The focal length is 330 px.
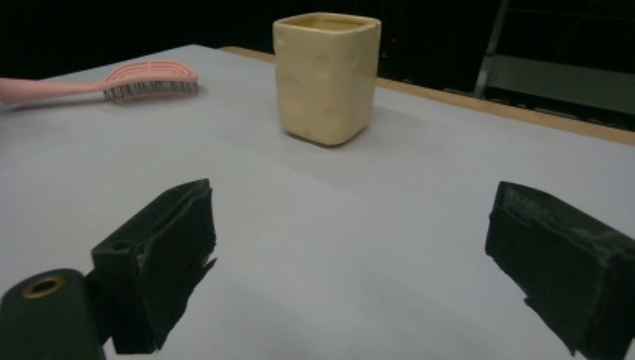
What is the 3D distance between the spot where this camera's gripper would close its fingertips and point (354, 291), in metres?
0.100

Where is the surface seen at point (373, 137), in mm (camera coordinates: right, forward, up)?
(62, 348, 46)

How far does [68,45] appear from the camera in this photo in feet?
2.921

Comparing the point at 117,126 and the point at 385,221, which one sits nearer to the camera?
the point at 385,221

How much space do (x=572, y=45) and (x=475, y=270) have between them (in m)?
1.655

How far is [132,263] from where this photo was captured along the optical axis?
6.0cm

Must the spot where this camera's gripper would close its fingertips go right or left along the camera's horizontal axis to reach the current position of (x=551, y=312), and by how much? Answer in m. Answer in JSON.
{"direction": "right", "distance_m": 0.043}

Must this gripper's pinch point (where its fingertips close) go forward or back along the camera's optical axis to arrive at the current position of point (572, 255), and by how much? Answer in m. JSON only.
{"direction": "back", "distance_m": 0.048}

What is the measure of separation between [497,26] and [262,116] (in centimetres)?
146.5

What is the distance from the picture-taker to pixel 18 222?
240mm

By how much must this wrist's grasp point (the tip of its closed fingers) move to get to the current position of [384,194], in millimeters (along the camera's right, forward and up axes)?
(47, 157, -3)

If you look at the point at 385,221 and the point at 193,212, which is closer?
the point at 193,212

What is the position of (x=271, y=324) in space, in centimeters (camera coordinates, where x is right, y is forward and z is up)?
(-2.4, 17.6, -7.8)

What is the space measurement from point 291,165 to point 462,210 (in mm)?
150

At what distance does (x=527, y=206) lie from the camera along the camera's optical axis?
7.7 cm

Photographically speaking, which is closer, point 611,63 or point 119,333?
point 119,333

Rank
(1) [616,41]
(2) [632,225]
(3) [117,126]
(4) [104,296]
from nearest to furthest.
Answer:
(4) [104,296] → (2) [632,225] → (3) [117,126] → (1) [616,41]

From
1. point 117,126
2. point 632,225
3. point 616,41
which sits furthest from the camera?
point 616,41

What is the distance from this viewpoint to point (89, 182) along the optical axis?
281mm

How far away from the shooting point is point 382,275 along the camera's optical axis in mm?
203

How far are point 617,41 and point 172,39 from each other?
171.6 centimetres

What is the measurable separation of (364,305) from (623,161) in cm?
30.6

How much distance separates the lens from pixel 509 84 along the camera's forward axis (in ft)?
4.982

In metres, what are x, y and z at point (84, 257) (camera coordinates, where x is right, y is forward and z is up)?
(-0.153, 0.213, -0.051)

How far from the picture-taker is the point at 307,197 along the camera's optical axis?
0.869 feet

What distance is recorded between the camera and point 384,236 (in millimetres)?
230

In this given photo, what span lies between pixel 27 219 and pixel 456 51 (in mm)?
1709
